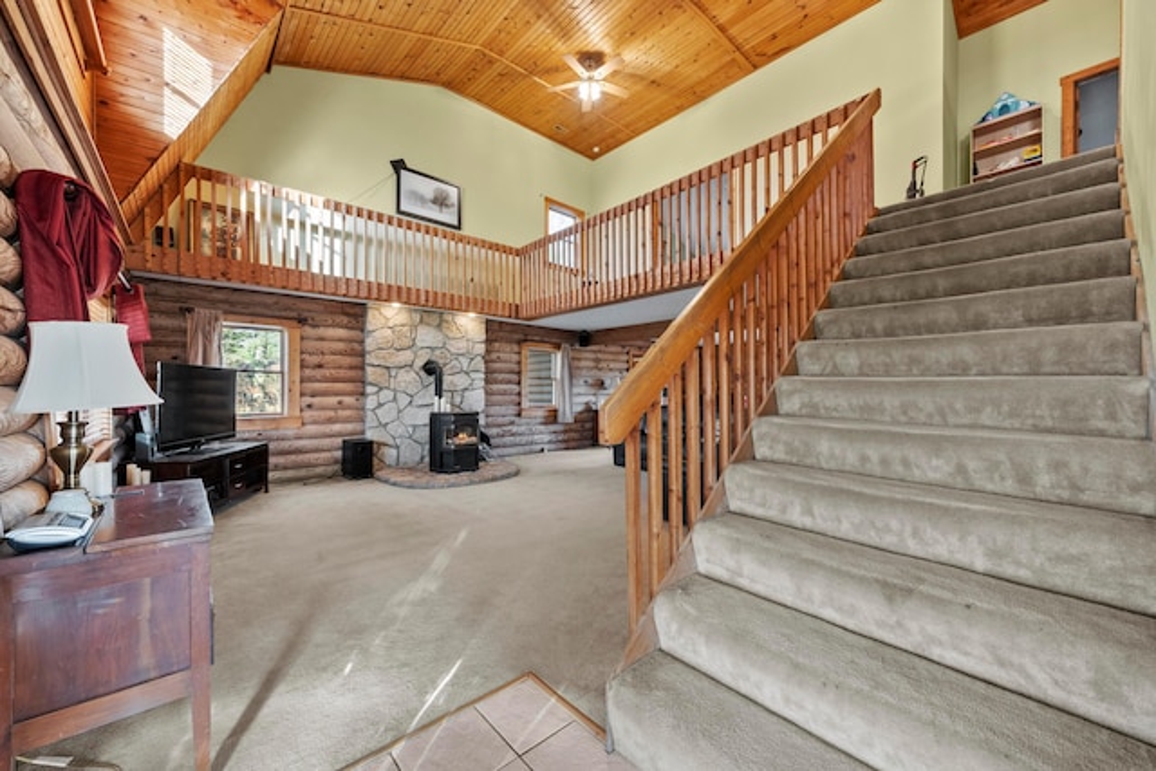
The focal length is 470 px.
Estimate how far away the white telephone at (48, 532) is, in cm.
126.8
